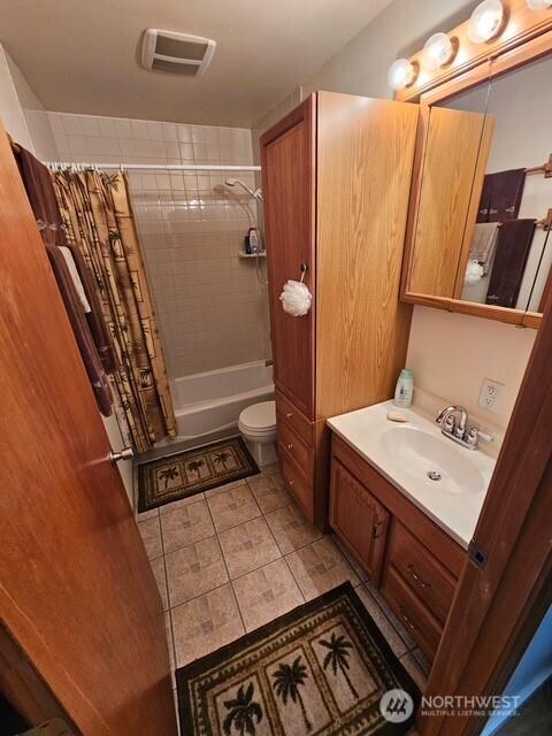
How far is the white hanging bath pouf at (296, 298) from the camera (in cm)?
121.9
